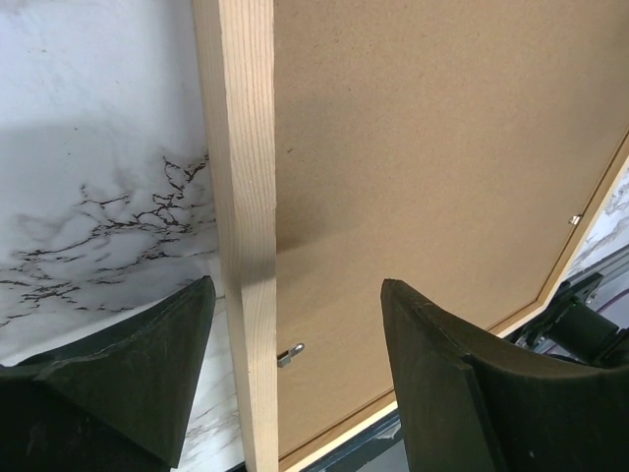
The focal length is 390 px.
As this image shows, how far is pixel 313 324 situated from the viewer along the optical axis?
0.205 metres

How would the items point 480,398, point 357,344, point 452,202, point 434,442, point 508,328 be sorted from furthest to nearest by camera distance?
point 508,328 → point 357,344 → point 452,202 → point 434,442 → point 480,398

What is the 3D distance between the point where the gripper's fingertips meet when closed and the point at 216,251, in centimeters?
3.6

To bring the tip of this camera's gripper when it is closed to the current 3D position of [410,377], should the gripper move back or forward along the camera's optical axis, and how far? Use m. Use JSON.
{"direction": "back", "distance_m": 0.042}

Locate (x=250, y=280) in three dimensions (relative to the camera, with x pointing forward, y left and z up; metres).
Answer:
(0.141, 0.024, -0.015)

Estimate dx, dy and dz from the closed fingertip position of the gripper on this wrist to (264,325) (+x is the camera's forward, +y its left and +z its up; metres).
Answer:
(0.012, 0.015, -0.017)

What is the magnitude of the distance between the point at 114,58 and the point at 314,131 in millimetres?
68

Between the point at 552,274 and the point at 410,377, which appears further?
the point at 552,274

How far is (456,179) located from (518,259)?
153mm

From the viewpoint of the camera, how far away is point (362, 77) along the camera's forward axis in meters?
0.141

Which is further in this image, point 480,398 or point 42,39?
point 42,39

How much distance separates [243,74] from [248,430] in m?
0.187

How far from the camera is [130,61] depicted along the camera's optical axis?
102mm

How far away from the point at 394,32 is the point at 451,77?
4.1cm

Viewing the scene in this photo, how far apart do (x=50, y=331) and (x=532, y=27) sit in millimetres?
235

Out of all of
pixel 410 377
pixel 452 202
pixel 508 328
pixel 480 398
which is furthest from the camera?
pixel 508 328

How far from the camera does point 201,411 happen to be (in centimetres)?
20.3

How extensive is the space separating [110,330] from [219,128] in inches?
2.42

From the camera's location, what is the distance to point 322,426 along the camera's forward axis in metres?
0.278

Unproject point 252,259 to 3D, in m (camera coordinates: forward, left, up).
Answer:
(0.136, 0.023, -0.006)

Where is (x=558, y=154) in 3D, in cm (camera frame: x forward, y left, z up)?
(25.9, -16.4, 5.8)

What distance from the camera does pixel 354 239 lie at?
0.614ft

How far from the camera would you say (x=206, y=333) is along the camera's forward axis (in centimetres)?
13.7

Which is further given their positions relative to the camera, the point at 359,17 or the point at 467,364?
the point at 359,17

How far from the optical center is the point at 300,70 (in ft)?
0.414

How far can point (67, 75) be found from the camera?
96mm

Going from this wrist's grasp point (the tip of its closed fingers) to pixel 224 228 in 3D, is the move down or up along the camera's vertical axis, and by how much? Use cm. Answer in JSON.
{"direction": "up", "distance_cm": 2.3}
